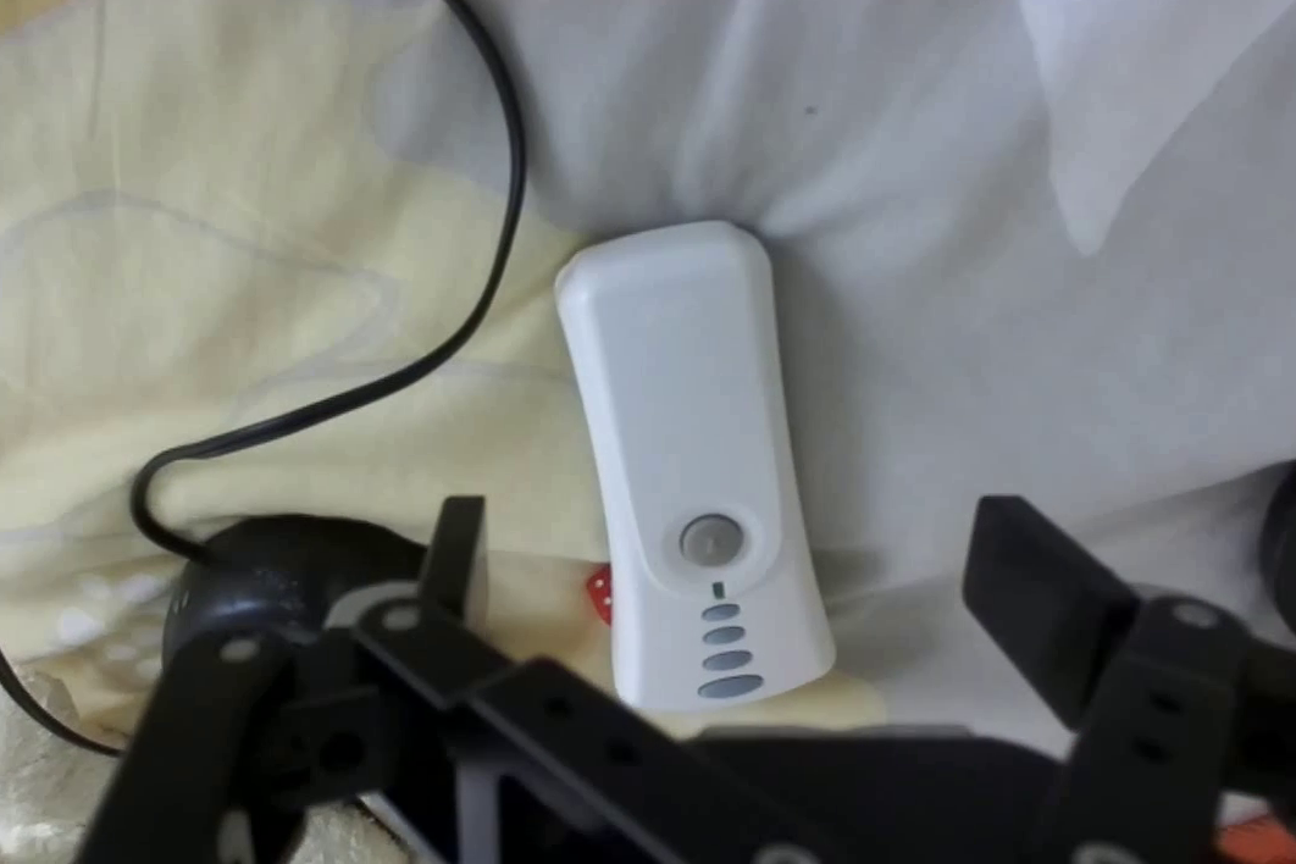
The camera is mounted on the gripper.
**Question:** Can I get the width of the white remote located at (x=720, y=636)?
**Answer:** 4.4 cm.

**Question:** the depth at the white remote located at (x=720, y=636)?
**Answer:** 22.8 cm.

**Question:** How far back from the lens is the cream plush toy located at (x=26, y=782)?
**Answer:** 29.0 cm.

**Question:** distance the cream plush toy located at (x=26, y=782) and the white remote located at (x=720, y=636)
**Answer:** 23.0 cm.

